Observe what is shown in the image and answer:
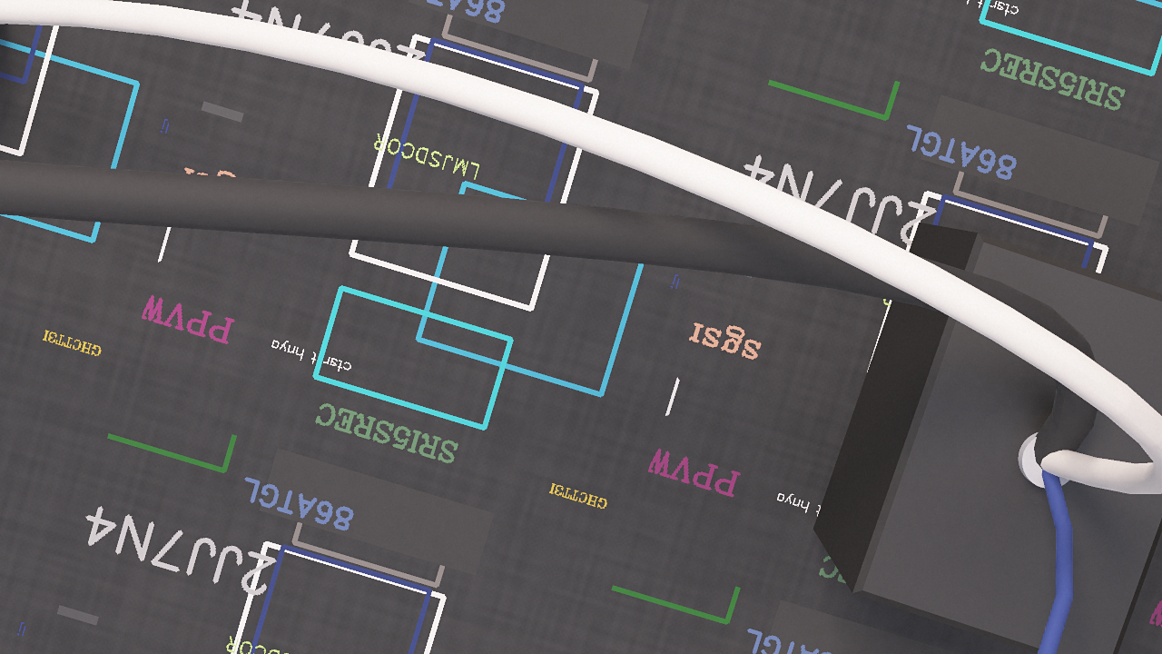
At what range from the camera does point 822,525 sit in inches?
24.96

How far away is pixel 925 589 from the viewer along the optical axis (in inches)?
21.61

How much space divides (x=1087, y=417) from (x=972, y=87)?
0.155 meters

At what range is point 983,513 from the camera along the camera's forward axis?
0.547m

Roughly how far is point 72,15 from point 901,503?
0.847ft

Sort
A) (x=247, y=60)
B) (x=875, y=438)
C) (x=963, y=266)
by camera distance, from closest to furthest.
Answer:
(x=963, y=266) → (x=875, y=438) → (x=247, y=60)

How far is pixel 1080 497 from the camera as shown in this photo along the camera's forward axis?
54.7 cm

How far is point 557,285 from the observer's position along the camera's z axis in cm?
64.4

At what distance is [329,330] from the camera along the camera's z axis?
0.646 meters

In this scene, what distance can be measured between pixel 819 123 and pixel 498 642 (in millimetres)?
202

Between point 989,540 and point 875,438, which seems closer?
point 989,540

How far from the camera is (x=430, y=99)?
0.639 m

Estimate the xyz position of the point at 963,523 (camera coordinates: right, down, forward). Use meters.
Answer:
(0.107, 0.055, 0.547)

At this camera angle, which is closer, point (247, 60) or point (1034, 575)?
point (1034, 575)

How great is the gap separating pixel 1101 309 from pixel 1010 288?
3.07 inches

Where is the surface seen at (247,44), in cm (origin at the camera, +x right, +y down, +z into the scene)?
(-7.9, -6.7, 46.4)

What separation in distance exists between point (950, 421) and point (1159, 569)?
149mm

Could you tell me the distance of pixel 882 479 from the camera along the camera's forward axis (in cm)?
56.1

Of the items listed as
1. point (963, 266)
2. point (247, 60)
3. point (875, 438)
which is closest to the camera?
point (963, 266)

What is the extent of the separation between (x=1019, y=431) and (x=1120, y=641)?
0.067 m

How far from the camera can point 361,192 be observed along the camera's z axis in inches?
16.27

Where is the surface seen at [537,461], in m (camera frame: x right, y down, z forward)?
(-0.014, 0.045, 0.649)
